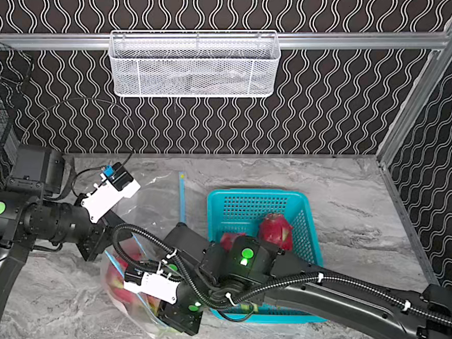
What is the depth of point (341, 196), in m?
1.138
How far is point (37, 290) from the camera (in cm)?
94.6
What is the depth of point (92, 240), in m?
0.575
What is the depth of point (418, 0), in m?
0.894
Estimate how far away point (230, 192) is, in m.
1.009
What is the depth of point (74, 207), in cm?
58.4
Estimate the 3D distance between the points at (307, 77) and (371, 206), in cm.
41.3
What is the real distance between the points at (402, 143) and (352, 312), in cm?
92.7
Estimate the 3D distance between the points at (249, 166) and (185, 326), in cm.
70.8
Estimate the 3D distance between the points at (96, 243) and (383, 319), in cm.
38.7
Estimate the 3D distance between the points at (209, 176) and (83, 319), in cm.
54.9
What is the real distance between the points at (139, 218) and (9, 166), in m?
0.498
